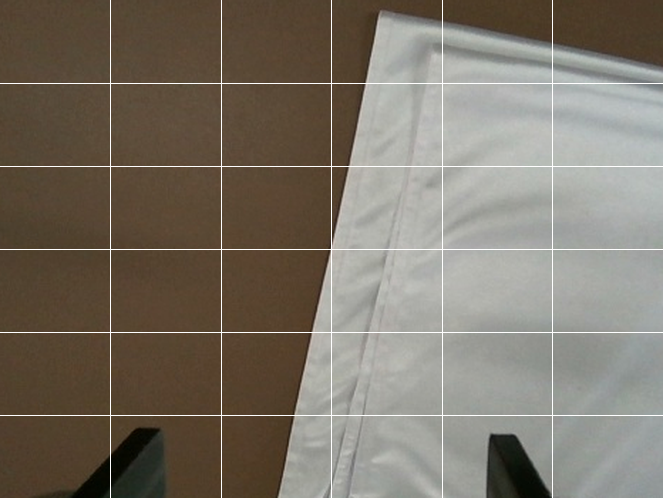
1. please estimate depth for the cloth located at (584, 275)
40 cm.
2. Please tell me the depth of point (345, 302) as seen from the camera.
42 cm.
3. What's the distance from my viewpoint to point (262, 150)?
41 cm.
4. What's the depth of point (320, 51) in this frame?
40 cm.
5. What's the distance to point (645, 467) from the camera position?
42 cm.
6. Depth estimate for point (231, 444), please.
45 cm.
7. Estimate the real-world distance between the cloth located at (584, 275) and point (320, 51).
26 cm.
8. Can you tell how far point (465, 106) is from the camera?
39 cm.
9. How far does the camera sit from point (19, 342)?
45 cm.
